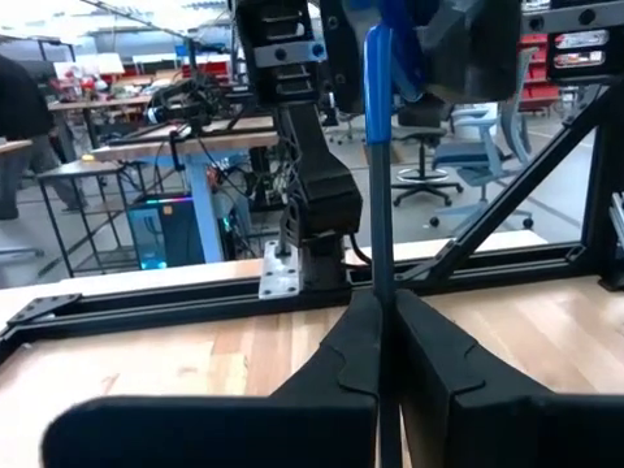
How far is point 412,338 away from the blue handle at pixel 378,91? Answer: ~0.058 m
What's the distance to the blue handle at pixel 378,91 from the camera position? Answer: ~0.100 m
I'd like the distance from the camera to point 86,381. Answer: ~0.439 m
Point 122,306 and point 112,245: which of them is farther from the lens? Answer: point 112,245
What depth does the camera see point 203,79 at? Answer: ~2.002 m
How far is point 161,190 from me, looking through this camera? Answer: ~2.440 m
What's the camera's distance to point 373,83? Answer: ~0.100 m
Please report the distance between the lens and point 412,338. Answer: ~0.078 m
